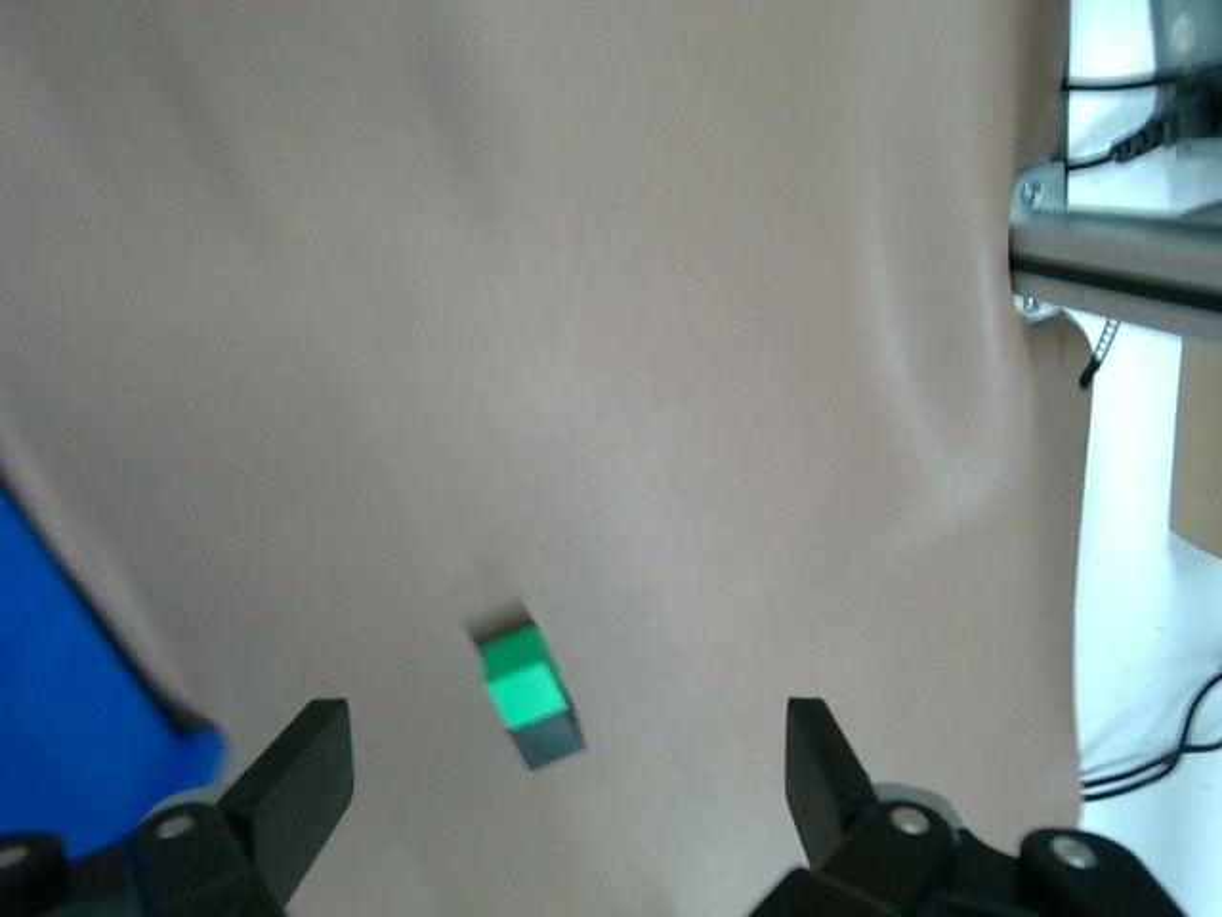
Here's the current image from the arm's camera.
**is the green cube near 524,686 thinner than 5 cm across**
yep

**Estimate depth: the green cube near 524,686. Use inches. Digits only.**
15.5

